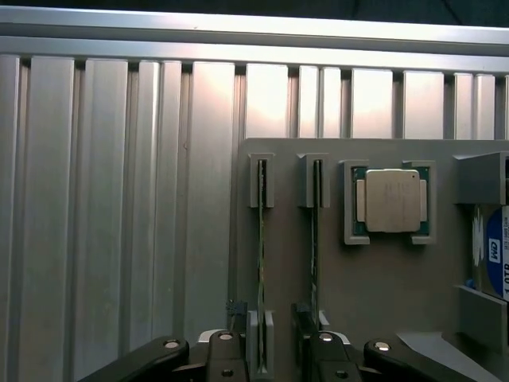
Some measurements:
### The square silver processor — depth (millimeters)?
212

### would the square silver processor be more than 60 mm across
no

